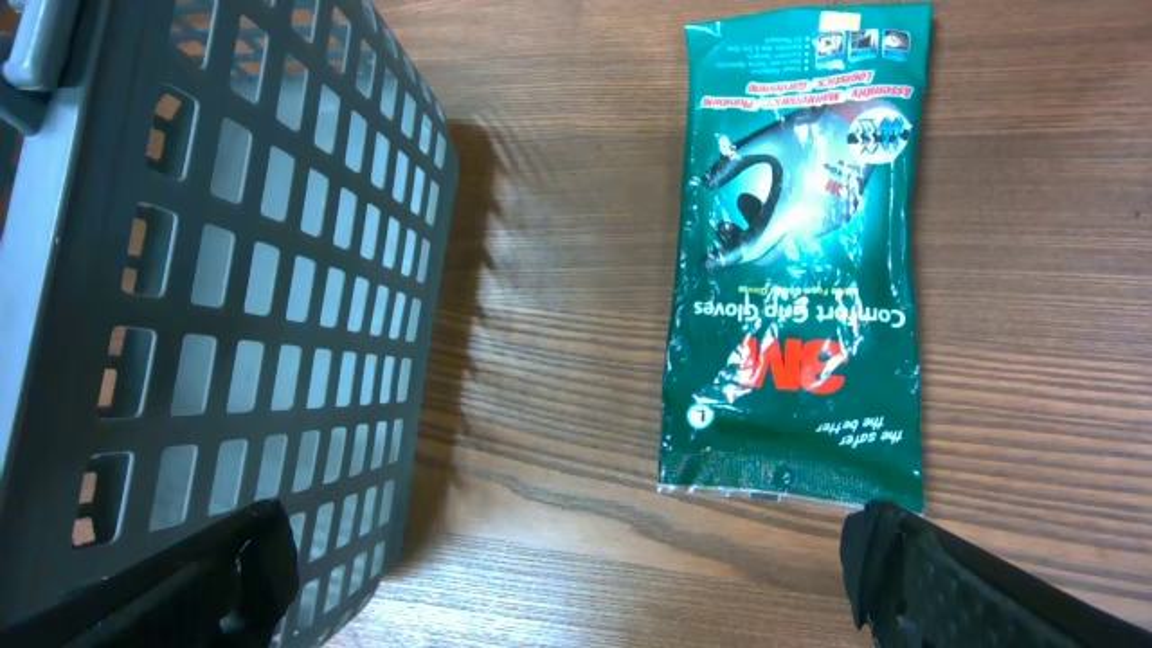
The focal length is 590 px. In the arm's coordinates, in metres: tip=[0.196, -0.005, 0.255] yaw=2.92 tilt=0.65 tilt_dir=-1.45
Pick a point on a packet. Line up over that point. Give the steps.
Packet: at (794, 357)
Going straight down, the gripper lands at: (683, 446)
Offset right in the picture ≈ 0.064 m
Offset up in the picture ≈ 0.050 m
Picture right, in the arm's axes = (cos(yaw), sin(yaw)) = (cos(2.92), sin(2.92)) = (-0.976, 0.220)
Picture up, in the arm's axes = (-sin(yaw), cos(yaw)) = (-0.220, -0.976)
Move = offset right * picture right + offset up * picture up = 0.064 * (-0.976, 0.220) + 0.050 * (-0.220, -0.976) = (-0.073, -0.035) m
New position = tip + move = (0.196, -0.005) + (-0.073, -0.035) = (0.123, -0.040) m
Length of the move = sqrt((-0.073)^2 + (-0.035)^2) = 0.081 m
Already lined up (within 0.02 m)? 0.081 >= 0.02, so no
